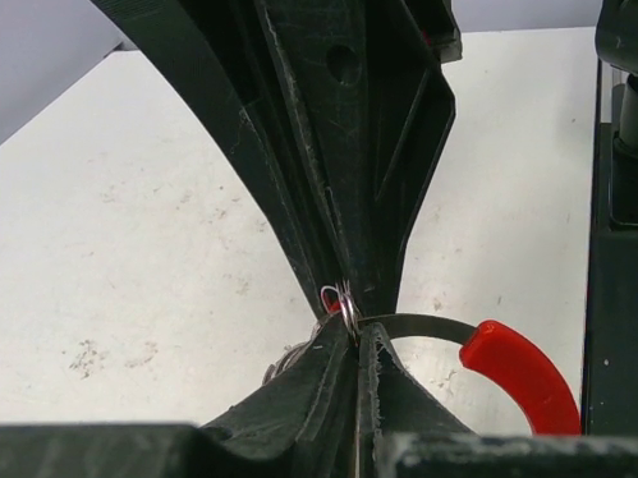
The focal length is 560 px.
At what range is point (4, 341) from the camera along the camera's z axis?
468mm

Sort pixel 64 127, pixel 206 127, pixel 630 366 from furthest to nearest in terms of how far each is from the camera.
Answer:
pixel 64 127 → pixel 630 366 → pixel 206 127

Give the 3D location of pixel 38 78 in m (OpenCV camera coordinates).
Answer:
(-0.393, -0.226, 0.838)

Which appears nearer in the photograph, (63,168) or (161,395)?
(161,395)

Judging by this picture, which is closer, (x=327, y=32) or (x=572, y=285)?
(x=327, y=32)

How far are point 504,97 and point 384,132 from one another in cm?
44.9

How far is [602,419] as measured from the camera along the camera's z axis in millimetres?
291

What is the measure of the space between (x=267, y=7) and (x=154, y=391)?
1.060ft

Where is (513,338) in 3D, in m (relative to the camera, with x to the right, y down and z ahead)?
(0.057, 0.029, 0.156)

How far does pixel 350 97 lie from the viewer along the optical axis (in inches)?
5.34

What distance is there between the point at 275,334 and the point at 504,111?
0.318 meters

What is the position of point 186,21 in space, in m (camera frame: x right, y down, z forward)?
(-0.030, -0.050, 0.135)

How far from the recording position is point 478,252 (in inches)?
16.09

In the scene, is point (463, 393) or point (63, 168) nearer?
point (463, 393)

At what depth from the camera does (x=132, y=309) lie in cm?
45.8

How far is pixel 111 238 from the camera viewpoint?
538 millimetres

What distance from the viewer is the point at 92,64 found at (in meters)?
0.915

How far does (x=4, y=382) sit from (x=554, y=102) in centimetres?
53.2

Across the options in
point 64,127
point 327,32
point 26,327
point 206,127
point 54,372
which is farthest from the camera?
point 64,127

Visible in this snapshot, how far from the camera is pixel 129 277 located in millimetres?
489

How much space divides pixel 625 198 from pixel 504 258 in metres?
0.106

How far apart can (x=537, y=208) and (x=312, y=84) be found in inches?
13.35

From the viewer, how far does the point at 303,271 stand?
0.544 feet
